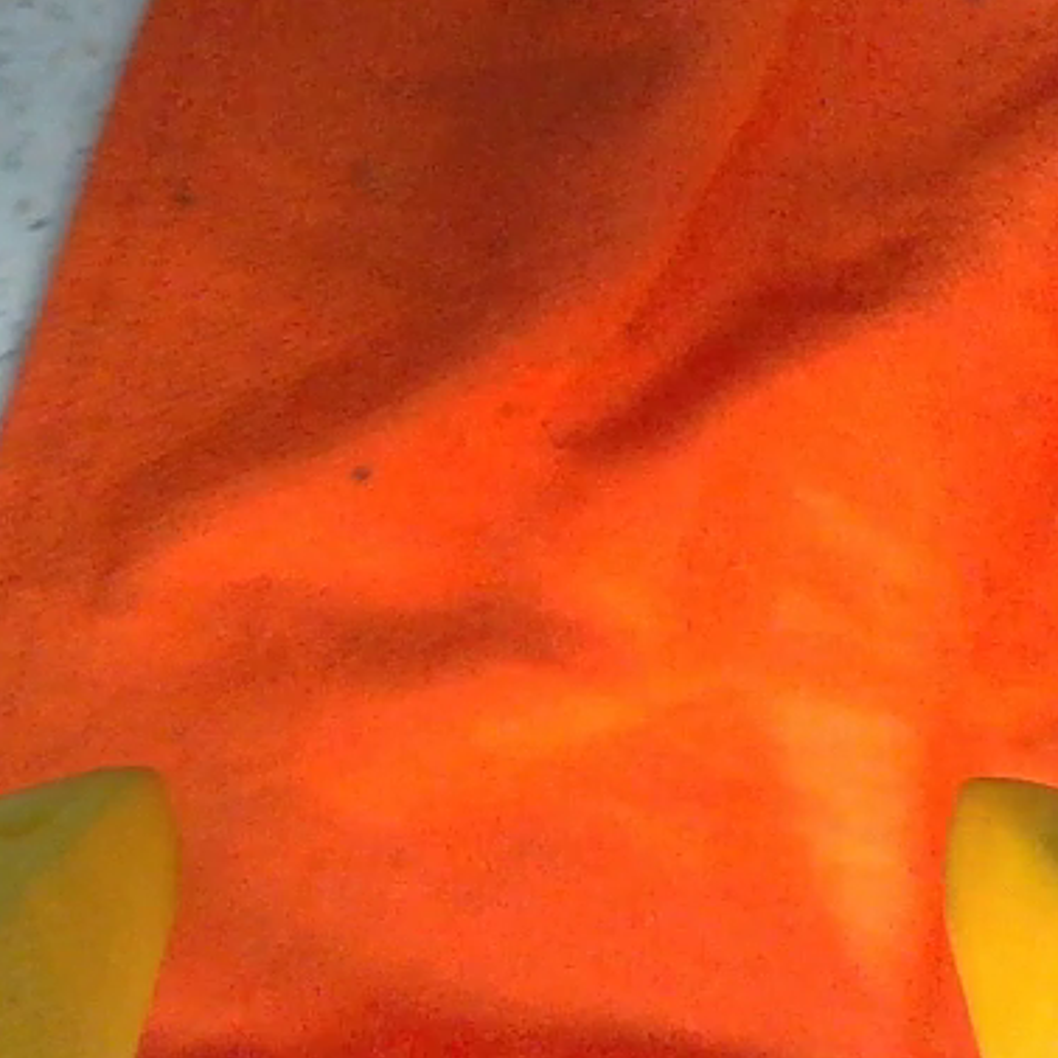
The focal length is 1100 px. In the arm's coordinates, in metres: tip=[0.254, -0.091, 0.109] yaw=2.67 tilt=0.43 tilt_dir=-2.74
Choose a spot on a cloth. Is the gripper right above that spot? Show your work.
Cloth: at (739, 324)
Where the gripper would land: (401, 561)
Error right in the picture ~ 0.057 m
Error up in the picture ~ 0.039 m
Picture right, in the arm's axes = (cos(yaw), sin(yaw)) = (cos(2.67), sin(2.67)) = (-0.891, 0.454)
Picture up, in the arm's axes = (-sin(yaw), cos(yaw)) = (-0.454, -0.891)
Move = error right * picture right + error up * picture up = 0.057 * (-0.891, 0.454) + 0.039 * (-0.454, -0.891) = (-0.068, -0.009) m
Goal = tip + move = (0.254, -0.091) + (-0.068, -0.009) = (0.186, -0.100) m
Distance to move = sqrt((-0.068)**2 + (-0.009)**2) = 0.069 m
Lined up (within 0.02 m)? 0.069 >= 0.02, so no
